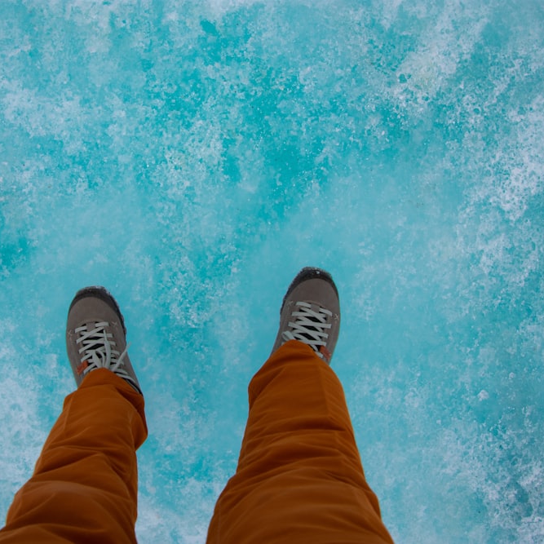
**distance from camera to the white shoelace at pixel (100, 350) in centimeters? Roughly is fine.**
94 centimeters.

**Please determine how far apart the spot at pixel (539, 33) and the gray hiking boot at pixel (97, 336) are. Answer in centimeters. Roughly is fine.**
94 centimeters.

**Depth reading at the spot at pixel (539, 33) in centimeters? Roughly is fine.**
99 centimeters.

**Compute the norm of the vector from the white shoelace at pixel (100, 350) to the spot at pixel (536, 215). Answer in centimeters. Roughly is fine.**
79 centimeters.

